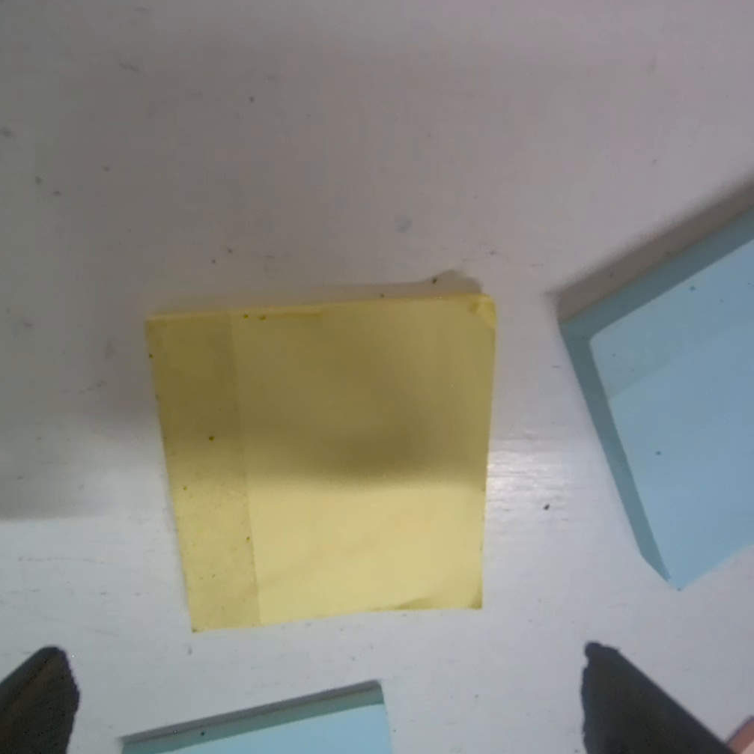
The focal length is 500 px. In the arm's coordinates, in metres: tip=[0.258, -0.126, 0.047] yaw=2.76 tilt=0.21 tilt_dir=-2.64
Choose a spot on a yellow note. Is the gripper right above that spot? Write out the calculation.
Yellow note: at (326, 459)
Spot straight below the gripper: (319, 552)
Offset right in the image ~ 0.002 m
Offset up in the image ~ 0.024 m
Image right, in the arm's axes = (cos(yaw), sin(yaw)) = (cos(2.76), sin(2.76)) = (-0.928, 0.372)
Image up, in the arm's axes = (-sin(yaw), cos(yaw)) = (-0.372, -0.928)
Move = offset right * image right + offset up * image up = 0.002 * (-0.928, 0.372) + 0.024 * (-0.372, -0.928) = (-0.011, -0.022) m
Target = tip + move = (0.258, -0.126) + (-0.011, -0.022) = (0.247, -0.148) m
Distance to move = sqrt((-0.011)**2 + (-0.022)**2) = 0.025 m
Lined up (within 0.02 m)? 0.025 >= 0.02, so no
